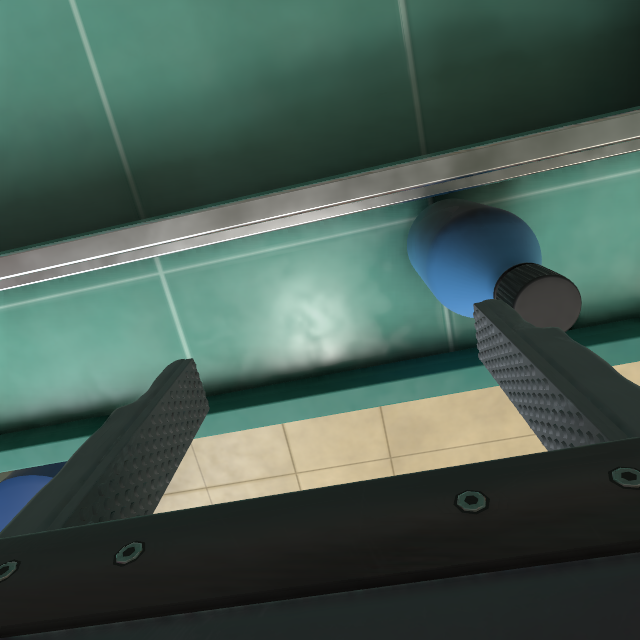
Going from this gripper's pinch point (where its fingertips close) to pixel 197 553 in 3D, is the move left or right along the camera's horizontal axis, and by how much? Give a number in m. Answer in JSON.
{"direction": "left", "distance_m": 0.023}

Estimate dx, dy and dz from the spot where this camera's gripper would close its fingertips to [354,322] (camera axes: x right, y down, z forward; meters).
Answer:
(0.023, -0.013, 0.199)

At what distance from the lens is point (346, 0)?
0.313m

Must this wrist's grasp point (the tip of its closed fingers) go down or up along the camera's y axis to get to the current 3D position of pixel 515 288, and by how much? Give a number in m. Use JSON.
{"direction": "up", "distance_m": 0.028}

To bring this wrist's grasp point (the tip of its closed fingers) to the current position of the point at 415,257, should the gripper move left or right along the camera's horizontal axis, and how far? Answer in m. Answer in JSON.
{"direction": "right", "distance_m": 0.059}

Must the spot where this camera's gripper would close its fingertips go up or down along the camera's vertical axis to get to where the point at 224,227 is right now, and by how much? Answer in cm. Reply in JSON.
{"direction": "up", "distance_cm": 6.5}

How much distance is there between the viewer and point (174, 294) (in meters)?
0.382

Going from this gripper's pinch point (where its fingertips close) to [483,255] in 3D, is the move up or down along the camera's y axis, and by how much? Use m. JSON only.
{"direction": "up", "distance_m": 0.048}

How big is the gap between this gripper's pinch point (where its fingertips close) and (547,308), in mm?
89

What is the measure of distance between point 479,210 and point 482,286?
0.182 feet

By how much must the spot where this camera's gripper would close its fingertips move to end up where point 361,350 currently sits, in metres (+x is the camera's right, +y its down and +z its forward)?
(0.029, 0.010, 0.206)

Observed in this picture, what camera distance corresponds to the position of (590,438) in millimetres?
94

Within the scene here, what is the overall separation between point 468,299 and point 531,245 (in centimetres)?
4.2

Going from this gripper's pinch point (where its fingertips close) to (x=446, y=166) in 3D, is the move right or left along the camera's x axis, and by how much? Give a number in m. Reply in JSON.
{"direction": "right", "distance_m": 0.058}

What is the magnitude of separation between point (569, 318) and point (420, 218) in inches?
6.52

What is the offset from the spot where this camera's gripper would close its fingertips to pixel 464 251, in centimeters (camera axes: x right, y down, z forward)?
(7.1, -5.2, 6.1)

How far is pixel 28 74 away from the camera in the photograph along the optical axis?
33.5cm

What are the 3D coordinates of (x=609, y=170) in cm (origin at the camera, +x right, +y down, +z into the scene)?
(21.2, -10.9, 34.0)

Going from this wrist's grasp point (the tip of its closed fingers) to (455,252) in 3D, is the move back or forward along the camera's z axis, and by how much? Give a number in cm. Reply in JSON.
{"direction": "forward", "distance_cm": 6.6}

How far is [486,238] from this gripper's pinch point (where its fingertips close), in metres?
0.114
